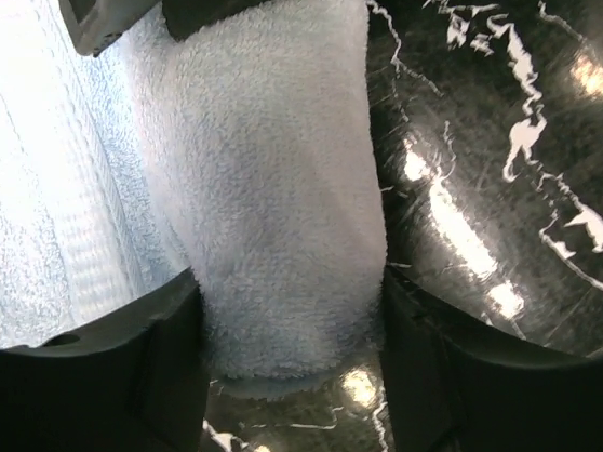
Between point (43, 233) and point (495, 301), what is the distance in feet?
0.54

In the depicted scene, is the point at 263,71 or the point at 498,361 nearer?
the point at 498,361

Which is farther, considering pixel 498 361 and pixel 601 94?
pixel 601 94

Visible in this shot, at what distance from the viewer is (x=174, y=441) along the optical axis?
93 mm

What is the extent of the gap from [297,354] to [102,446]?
0.06m

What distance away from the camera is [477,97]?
0.14m

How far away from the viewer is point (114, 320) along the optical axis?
0.287 feet

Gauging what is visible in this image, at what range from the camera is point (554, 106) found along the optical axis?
0.14 metres

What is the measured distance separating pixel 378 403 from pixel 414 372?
75mm

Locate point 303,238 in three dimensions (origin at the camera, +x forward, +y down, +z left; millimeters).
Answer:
(118, 3, 0)

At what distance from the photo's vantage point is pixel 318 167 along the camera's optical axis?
0.384 ft

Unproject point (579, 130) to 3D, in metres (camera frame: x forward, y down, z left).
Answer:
(0.137, -0.032, -0.092)

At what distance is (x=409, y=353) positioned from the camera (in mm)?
100

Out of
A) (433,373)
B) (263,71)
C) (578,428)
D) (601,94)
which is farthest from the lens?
(601,94)

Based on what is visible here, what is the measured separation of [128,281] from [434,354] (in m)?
0.11

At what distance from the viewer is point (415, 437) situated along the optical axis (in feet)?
0.31

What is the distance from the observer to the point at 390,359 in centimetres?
11.9

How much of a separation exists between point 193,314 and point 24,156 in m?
0.09

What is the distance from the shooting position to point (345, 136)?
11.9 cm

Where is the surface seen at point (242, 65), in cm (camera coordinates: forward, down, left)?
(11.2, -4.3, 1.6)

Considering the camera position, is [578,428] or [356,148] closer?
[578,428]

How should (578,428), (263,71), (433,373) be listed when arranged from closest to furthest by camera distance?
(578,428), (433,373), (263,71)

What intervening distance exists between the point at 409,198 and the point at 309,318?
0.188 feet
